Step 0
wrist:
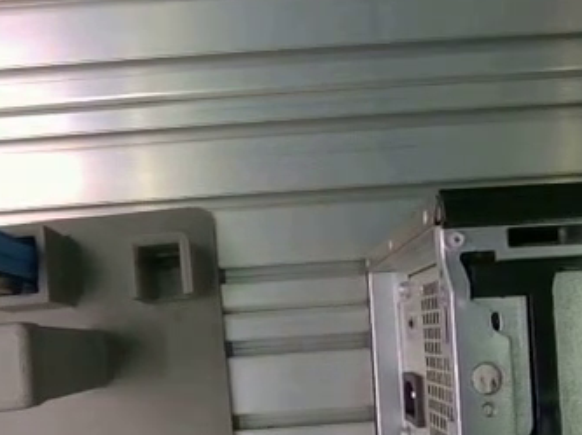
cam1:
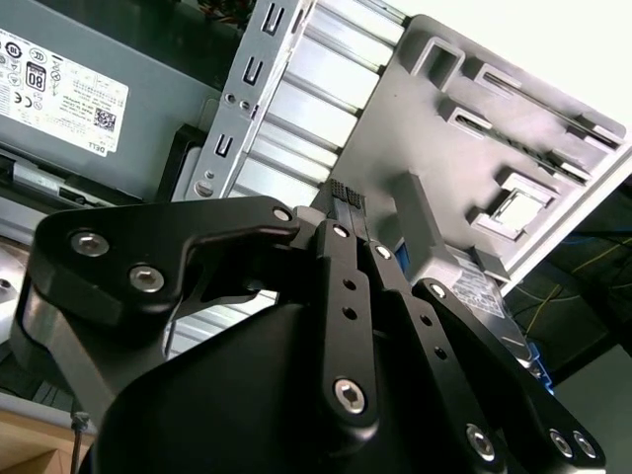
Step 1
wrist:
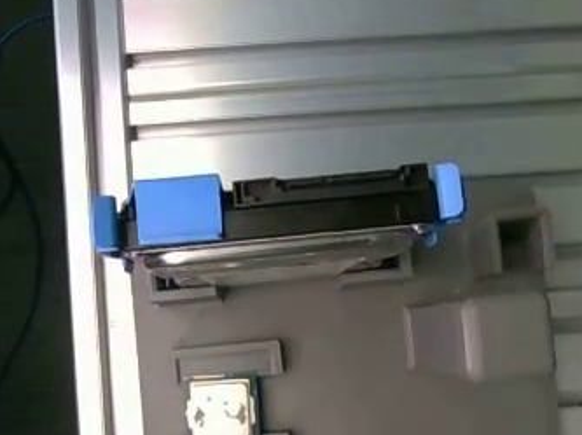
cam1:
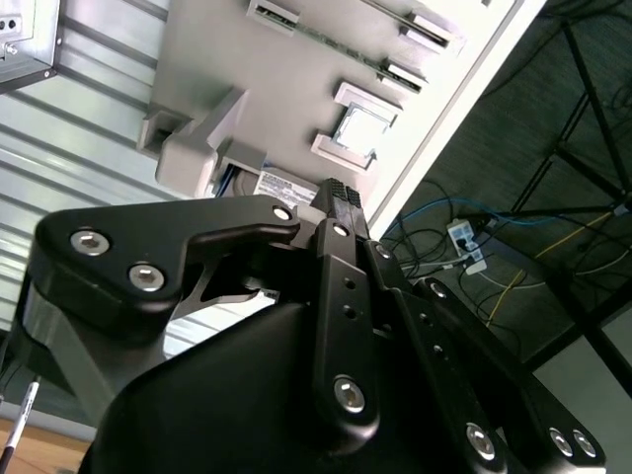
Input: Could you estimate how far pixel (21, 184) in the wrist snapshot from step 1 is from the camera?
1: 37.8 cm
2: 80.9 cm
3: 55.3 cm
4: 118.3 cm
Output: 4: 118.3 cm
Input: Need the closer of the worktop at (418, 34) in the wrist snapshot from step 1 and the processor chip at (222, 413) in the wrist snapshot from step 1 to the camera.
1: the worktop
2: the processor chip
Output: 2: the processor chip
